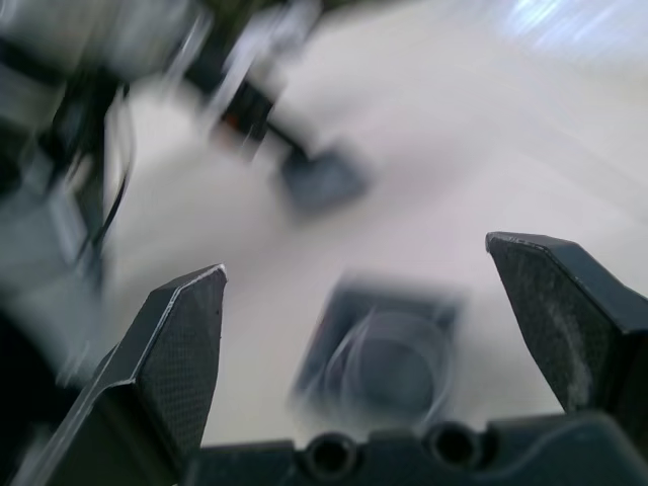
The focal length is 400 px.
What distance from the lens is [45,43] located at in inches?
9.49

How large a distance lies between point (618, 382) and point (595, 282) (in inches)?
0.64

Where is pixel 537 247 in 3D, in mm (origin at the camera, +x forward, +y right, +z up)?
(81, 43, -1)

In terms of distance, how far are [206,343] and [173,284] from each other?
15mm

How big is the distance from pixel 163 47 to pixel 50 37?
0.212 ft

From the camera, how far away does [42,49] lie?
243 mm

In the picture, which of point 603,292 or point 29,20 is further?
point 29,20

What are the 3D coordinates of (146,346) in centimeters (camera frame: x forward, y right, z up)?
(6.6, -3.0, -1.8)

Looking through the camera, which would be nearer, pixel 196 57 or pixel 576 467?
pixel 576 467

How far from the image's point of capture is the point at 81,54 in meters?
0.252

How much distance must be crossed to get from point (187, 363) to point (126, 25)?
0.256 metres

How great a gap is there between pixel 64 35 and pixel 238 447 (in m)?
0.285

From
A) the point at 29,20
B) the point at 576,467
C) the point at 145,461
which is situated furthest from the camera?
the point at 29,20

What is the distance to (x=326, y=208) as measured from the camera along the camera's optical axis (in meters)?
0.353

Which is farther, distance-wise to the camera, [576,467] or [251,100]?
[251,100]

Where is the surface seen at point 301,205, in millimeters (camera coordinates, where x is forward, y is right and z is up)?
(357, -21, 32)

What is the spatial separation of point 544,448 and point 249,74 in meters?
0.295

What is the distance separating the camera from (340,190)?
1.196 feet

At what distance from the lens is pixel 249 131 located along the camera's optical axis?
12.42 inches

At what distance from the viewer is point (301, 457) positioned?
55mm

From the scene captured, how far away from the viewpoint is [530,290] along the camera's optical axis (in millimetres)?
85

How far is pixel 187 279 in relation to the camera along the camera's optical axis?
0.089m

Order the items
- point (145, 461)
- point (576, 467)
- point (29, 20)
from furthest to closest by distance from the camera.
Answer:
point (29, 20) > point (145, 461) > point (576, 467)
